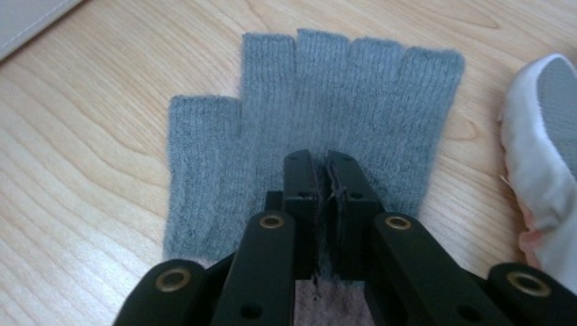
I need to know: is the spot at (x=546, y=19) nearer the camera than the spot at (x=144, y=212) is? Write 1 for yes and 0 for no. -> 0
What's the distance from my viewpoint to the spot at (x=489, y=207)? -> 11.6 centimetres.
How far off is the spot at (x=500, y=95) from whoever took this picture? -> 13.5 centimetres.
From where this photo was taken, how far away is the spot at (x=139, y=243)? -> 11.1 centimetres.
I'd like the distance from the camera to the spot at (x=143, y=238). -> 11.2 centimetres.
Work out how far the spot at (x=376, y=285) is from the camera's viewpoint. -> 7.1 centimetres.
